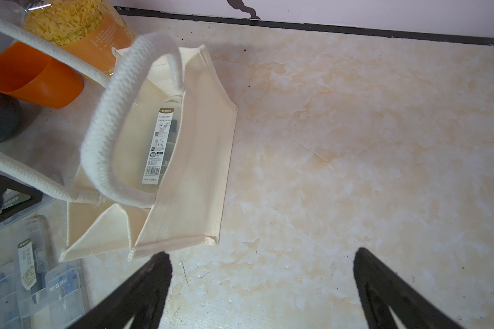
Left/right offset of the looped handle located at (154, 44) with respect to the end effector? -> 2.5 in left
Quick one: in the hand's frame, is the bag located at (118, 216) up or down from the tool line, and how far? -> 2.3 in down
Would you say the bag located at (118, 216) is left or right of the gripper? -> left
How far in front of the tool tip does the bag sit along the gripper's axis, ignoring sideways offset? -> 3.7 in
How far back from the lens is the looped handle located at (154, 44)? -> 4.2 in
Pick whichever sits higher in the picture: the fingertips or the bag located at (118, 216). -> the bag located at (118, 216)
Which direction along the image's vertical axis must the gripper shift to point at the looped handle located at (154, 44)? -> up
